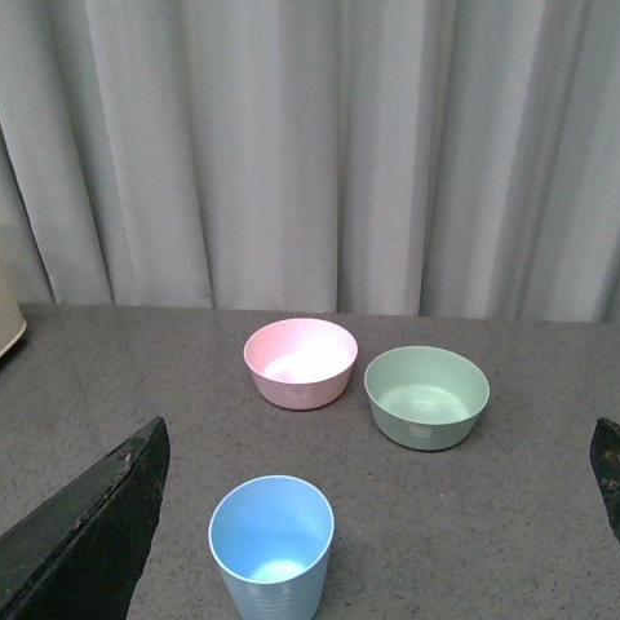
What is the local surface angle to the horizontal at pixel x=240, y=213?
about 87 degrees
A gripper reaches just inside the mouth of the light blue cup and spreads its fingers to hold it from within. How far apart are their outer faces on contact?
about 73 millimetres
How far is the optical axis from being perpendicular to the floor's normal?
about 29 degrees
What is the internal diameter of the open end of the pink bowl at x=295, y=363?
about 115 millimetres
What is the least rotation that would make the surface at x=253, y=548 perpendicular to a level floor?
about 13 degrees
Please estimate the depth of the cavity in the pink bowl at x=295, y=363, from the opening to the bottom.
about 44 millimetres
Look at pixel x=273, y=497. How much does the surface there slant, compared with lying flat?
about 82 degrees
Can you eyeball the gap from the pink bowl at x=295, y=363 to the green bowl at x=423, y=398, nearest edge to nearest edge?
about 16 millimetres
